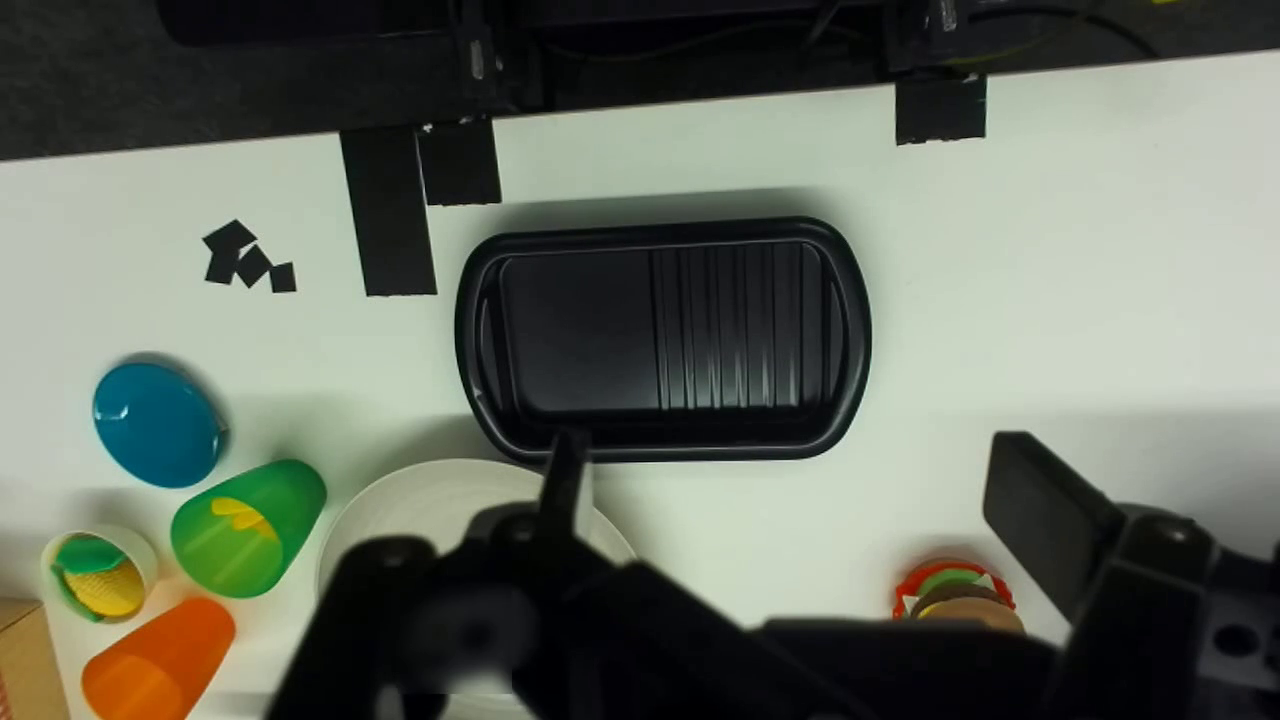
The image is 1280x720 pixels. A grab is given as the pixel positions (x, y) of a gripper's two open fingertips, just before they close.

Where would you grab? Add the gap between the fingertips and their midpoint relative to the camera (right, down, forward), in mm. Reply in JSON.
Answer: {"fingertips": [[202, 481], [294, 579]], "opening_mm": 88, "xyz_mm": [-262, 112, 487]}

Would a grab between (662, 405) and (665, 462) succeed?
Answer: Yes

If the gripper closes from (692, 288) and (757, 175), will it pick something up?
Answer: Yes

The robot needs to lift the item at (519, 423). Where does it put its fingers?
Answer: [[685, 282], [703, 180]]

